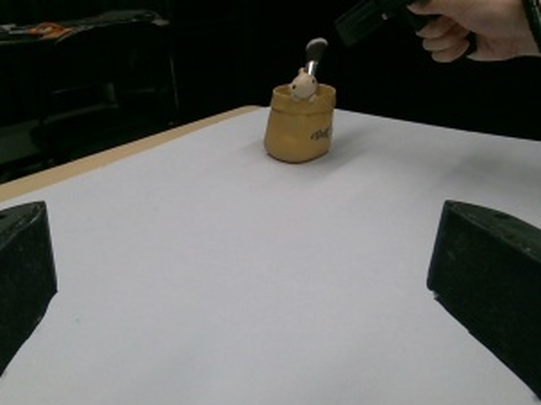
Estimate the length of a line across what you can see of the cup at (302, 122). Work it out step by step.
Actual size: about 7.3 cm
Edges: (268, 119), (330, 126)
Size in the image = sqrt((330 - 268)^2 + (126 - 119)^2) = 62 px
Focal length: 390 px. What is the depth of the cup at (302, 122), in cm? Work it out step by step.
Distance = focal length * actual size / size in the image = 390 * 7.3 / 62 = 45.9 cm
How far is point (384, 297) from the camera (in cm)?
26.5
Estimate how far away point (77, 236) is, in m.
0.35
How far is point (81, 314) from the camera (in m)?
0.26
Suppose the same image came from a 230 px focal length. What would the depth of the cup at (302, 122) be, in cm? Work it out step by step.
Distance = focal length * actual size / size in the image = 230 * 7.3 / 62 = 27.1 cm
